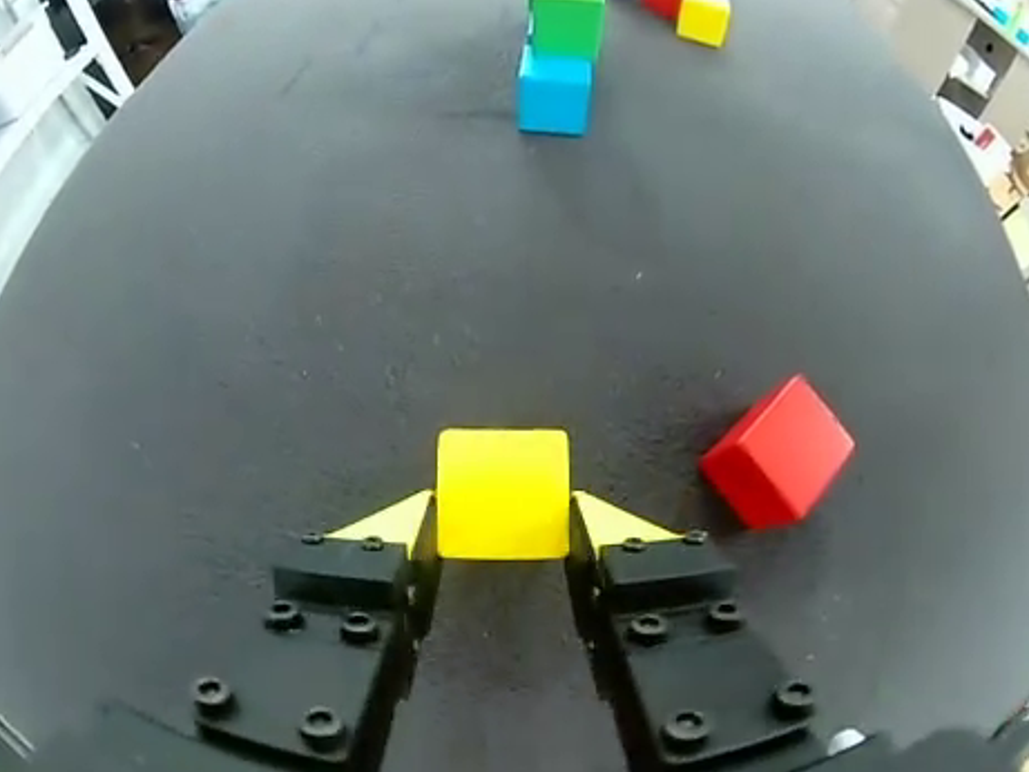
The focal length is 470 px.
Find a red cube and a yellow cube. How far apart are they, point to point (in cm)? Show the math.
Red cube: at (775, 465), depth: about 10.4 cm
Yellow cube: at (503, 478), depth: about 10.5 cm
Gap across the image: about 7.1 cm
Depth gap = 10.5 - 10.4 = 0.1 cm
Straight-line distance = sqrt(gap across the image^2 + depth gap^2) = sqrt(7.1^2 + 0.1^2) = 7.1 cm
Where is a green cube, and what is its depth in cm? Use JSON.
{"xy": [565, 7], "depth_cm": 16.1}
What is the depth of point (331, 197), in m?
0.187
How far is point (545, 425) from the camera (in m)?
0.141
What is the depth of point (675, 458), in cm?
13.4
